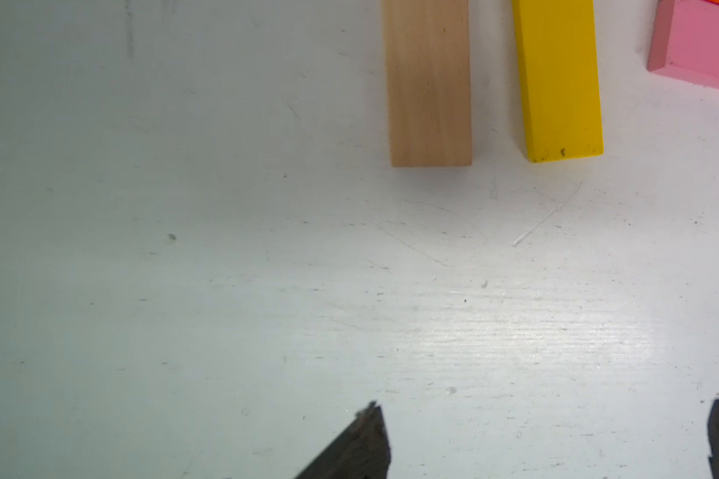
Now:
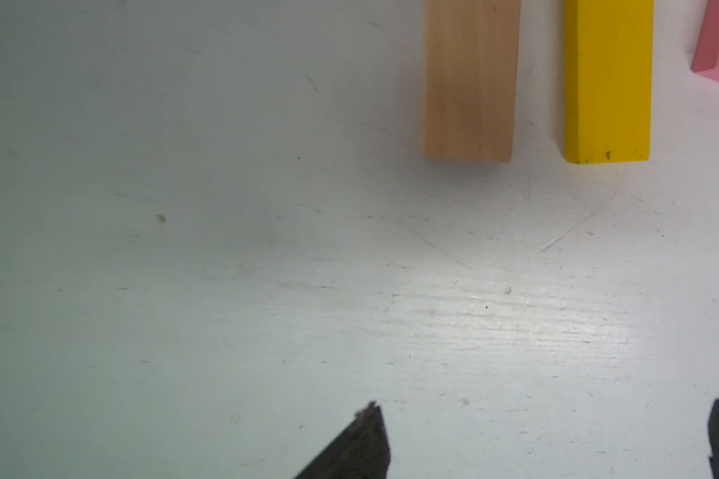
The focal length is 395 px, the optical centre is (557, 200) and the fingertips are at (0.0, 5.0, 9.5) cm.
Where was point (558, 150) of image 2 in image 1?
[519, 151]
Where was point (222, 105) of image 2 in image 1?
[216, 135]
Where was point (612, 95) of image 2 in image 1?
[562, 98]
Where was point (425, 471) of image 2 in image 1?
[420, 457]
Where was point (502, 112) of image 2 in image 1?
[460, 121]
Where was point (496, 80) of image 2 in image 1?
[451, 93]
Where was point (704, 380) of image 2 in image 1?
[686, 361]
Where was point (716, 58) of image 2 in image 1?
[665, 56]
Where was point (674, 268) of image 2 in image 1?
[644, 255]
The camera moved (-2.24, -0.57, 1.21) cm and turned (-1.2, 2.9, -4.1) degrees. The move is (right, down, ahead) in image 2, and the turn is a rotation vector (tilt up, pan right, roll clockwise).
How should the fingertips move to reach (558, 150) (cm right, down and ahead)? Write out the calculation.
In image 1: (519, 151)
Lens distortion: small
Corrected for the turn = (519, 151) rotated by (1.2, -2.9, 4.1) degrees = (503, 139)
Disparity in x = 503 − 558 = -55 px
Pixels from centre = 503 − 557 = -54 px
Depth = (focal length × move right − pixels from centre × move ahead) / disparity = (395 × (-2.24) − (-54) × 1.21) / (-55) = (-884.8 − (-65.34)) / (-55) = -819.46 / (-55) = 14.9 cm
Right of the camera = (x − centre x) × depth / focal length = (558 − 557) × 14.9 / 395 = 0.0 cm
Down from the camera = (y − centre y) × depth / focal length = (150 − 200) × 14.9 / 395 = -1.9 cm
Offset = (right, down, depth) − fingertips = (0.0, -1.9, 14.9) − (0.0, 5.0, 9.5) = (0.0, -6.9, 5.4) cm
Between the fingers? no
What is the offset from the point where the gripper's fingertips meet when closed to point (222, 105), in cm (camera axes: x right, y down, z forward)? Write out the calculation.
In image 1: (216, 135)
Lens distortion: small
Corrected for the turn = (216, 135) rotated by (1.2, -2.9, 4.1) degrees = (184, 97)
Disparity in x = 184 − 222 = -38 px
Pixels from centre = 184 − 557 = -373 px
Depth = (focal length × move right − pixels from centre × move ahead) / disparity = (395 × (-2.24) − (-373) × 1.21) / (-38) = (-884.8 − (-451.33)) / (-38) = -433.47 / (-38) = 11.4 cm
Right of the camera = (x − centre x) × depth / focal length = (222 − 557) × 11.4 / 395 = -9.7 cm
Down from the camera = (y − centre y) × depth / focal length = (105 − 200) × 11.4 / 395 = -2.7 cm
Offset = (right, down, depth) − fingertips = (-9.7, -2.7, 11.4) − (0.0, 5.0, 9.5) = (-9.7, -7.7, 1.9) cm
Between the fingers? no
